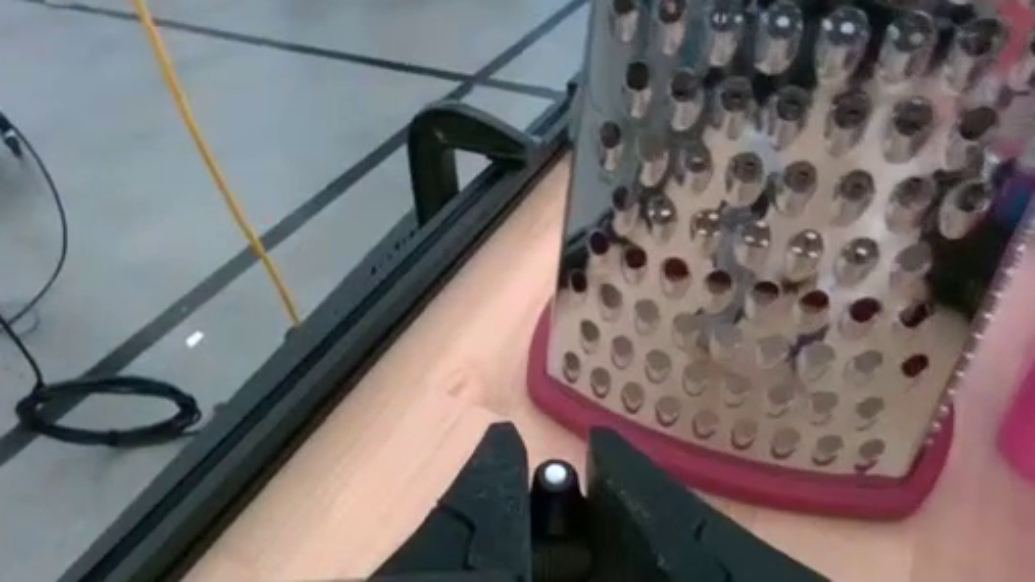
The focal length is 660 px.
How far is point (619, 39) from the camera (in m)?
0.163
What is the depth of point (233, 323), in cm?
153.6
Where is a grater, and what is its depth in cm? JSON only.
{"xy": [823, 101], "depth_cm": 14.9}
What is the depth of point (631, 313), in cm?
20.7
